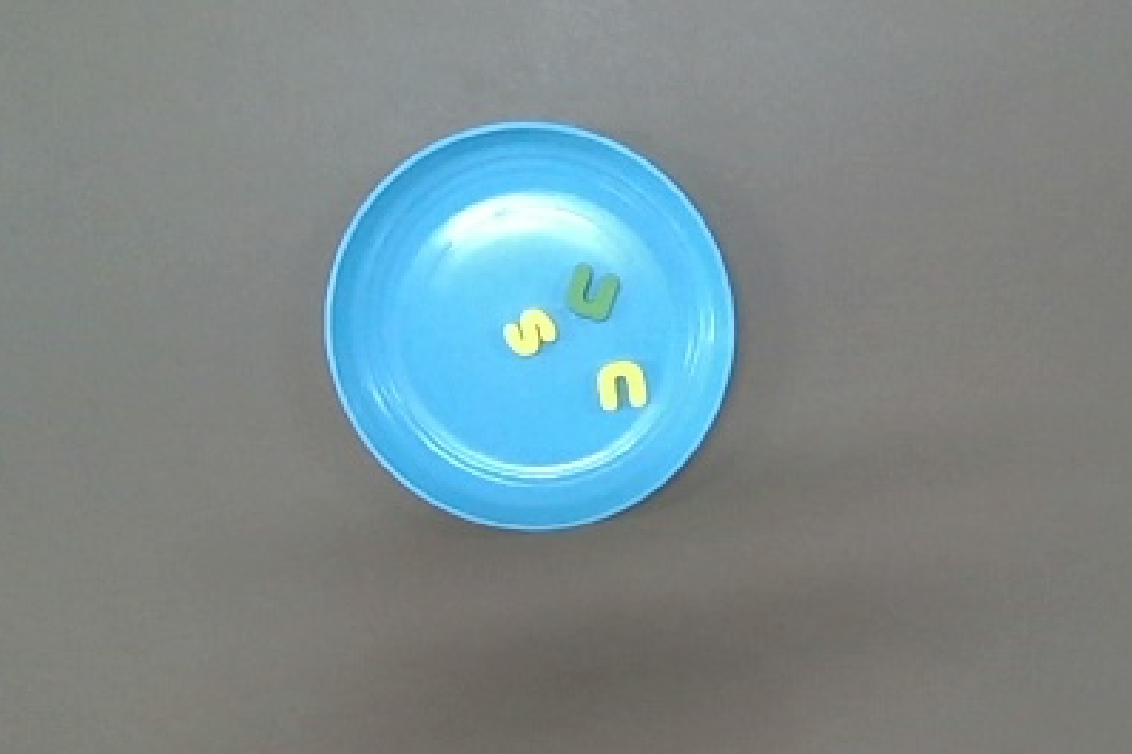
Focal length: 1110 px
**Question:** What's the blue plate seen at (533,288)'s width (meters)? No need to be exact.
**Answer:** 0.19 m

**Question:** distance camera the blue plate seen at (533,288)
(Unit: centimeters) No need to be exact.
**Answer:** 55 cm

